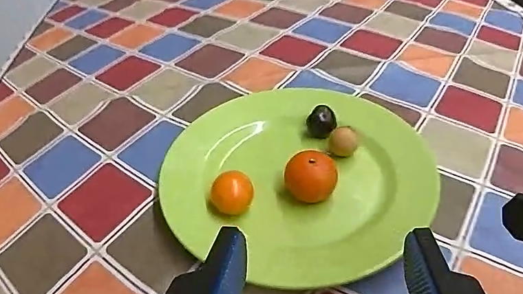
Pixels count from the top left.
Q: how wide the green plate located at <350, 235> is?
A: Roughly 214 millimeters
